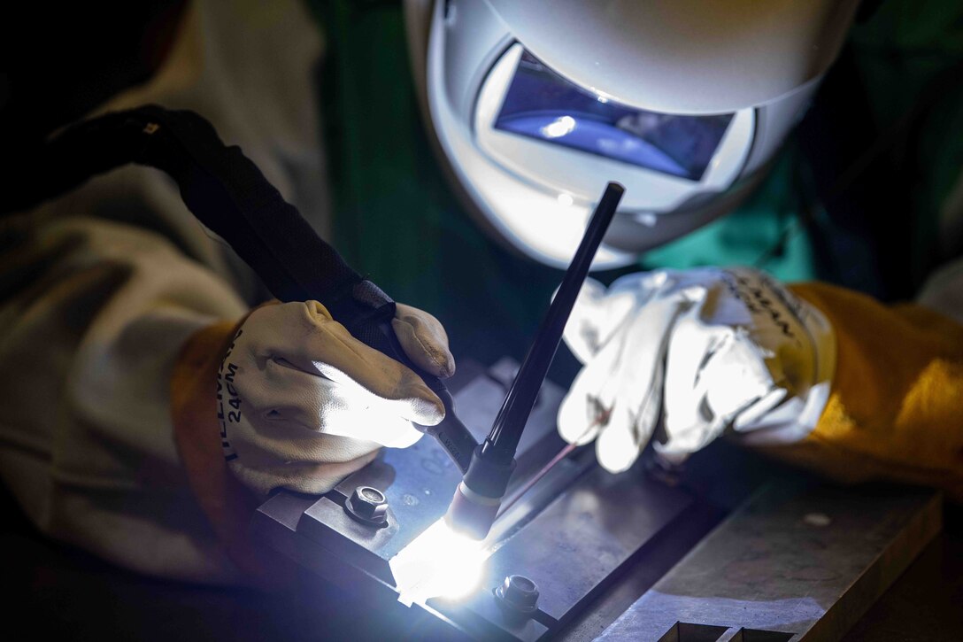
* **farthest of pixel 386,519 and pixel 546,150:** pixel 546,150
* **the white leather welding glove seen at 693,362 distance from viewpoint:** 62.5 centimetres
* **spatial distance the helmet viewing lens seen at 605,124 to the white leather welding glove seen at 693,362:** 12.9 centimetres
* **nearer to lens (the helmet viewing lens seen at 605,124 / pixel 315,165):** the helmet viewing lens seen at 605,124
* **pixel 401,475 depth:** 59.7 centimetres
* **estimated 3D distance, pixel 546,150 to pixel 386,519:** 22.1 centimetres
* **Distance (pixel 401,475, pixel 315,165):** 23.5 centimetres
